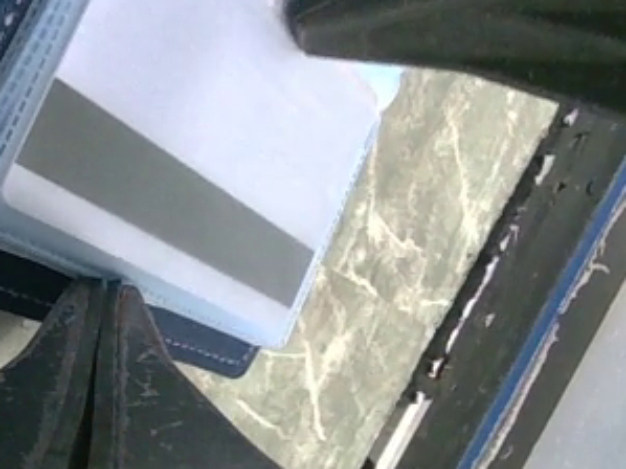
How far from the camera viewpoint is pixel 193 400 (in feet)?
0.306

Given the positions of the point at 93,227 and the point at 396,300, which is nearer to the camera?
the point at 93,227

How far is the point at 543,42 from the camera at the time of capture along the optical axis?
0.147m

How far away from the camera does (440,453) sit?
318 millimetres

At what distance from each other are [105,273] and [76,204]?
0.050ft

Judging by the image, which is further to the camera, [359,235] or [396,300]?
[396,300]

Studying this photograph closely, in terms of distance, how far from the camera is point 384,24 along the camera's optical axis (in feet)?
0.471

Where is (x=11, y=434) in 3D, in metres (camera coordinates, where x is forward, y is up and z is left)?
(0.080, -0.018, 0.028)

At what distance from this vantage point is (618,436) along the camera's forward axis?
1.626 ft

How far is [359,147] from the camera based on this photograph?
0.612 feet

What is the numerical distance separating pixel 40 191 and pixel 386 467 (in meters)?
0.191

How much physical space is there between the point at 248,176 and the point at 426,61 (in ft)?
0.118

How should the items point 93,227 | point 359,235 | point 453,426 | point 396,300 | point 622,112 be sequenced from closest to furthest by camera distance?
point 93,227 < point 622,112 < point 359,235 < point 396,300 < point 453,426

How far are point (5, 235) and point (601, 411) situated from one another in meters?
0.375

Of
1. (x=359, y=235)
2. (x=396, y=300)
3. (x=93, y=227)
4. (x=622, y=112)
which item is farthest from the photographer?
(x=396, y=300)

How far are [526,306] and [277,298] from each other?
0.164 meters

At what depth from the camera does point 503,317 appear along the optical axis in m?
0.312

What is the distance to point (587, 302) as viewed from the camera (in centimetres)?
35.8

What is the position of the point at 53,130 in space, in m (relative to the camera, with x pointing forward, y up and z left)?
(0.122, 0.014, 0.036)

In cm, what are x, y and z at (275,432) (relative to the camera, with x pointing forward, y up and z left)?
(23.0, -4.9, 1.0)

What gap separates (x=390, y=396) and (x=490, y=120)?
0.084 meters

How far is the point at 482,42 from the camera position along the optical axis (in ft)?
0.487
